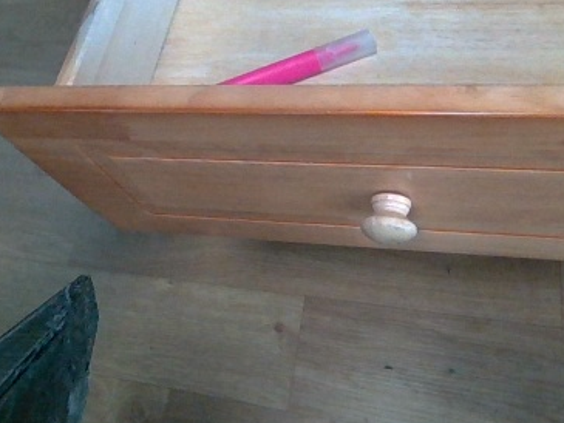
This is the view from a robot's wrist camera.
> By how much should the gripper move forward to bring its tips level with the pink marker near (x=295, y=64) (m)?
0.267m.
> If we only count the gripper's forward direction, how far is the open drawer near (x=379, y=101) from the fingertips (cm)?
12.7cm.
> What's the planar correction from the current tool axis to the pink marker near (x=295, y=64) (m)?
Left 0.003m, then down 0.067m.
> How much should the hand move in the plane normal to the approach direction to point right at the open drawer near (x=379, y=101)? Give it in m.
Right 0.025m, then down 0.025m.
